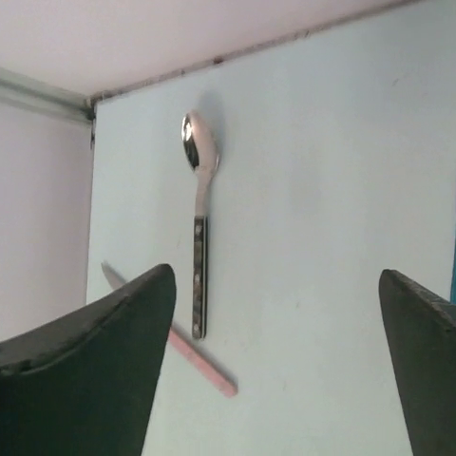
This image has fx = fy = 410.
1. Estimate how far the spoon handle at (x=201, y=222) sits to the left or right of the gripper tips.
Maybe 7.0 centimeters left.
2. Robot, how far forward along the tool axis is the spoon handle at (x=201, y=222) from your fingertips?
Estimated 16.9 centimeters.
